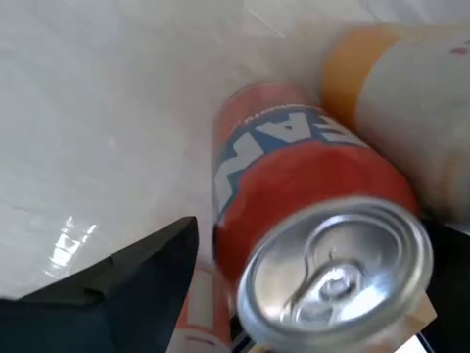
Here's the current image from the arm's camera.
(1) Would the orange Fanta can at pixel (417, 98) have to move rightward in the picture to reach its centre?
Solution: no
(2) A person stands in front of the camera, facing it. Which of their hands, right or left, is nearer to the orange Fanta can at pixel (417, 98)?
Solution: left
